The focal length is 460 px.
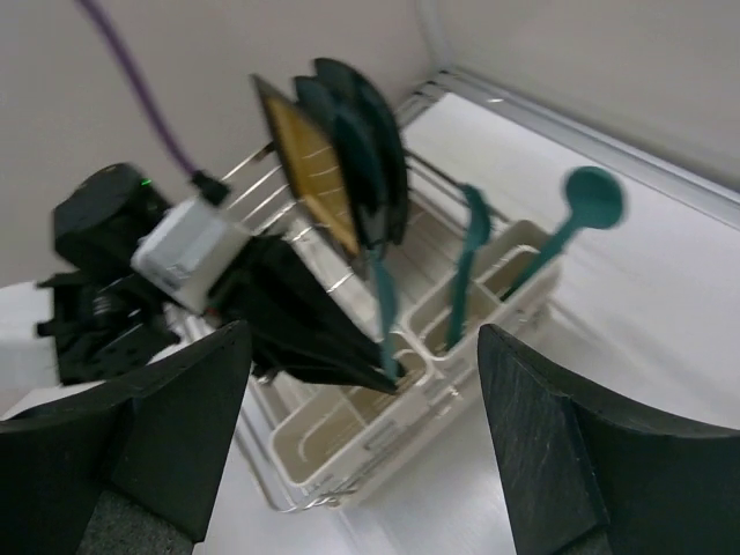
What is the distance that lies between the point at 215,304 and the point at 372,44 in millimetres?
594

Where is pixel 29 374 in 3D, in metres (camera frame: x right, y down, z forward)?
(-0.240, 0.068, 0.307)

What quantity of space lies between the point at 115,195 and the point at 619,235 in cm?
48.3

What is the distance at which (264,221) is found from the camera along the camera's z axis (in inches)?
25.56

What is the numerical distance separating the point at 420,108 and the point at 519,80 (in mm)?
164

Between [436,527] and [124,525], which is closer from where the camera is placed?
[124,525]

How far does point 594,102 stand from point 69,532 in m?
0.65

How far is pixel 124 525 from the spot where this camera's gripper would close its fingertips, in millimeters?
85

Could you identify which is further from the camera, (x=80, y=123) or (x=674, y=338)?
(x=80, y=123)

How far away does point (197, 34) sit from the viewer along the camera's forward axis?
0.57 m

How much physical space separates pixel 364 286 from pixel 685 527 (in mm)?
517

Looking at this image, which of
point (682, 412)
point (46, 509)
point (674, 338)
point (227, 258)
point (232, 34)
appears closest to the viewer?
point (46, 509)

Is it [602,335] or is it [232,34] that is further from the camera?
[232,34]

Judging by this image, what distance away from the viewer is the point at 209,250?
23.4cm

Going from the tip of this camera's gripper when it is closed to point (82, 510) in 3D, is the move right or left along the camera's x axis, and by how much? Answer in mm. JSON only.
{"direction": "left", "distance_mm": 38}

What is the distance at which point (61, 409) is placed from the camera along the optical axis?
0.248 ft

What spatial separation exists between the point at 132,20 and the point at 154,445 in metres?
0.60

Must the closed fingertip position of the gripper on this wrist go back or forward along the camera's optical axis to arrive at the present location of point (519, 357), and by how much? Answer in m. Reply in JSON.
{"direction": "back", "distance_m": 0.041}

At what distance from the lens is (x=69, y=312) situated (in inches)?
12.39

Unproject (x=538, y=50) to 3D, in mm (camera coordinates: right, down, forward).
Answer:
(207, -294, 590)

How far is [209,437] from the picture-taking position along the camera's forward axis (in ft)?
0.38

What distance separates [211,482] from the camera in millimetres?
115

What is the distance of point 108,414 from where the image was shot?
0.07m

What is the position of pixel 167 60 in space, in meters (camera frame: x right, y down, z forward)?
(-0.268, -0.269, 0.565)

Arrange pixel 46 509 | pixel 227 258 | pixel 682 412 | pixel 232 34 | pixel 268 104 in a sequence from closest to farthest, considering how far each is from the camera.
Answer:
pixel 46 509 → pixel 227 258 → pixel 682 412 → pixel 268 104 → pixel 232 34

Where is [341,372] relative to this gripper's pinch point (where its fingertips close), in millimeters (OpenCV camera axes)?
(-20, 46, 151)

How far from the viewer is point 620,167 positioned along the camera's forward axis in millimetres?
547
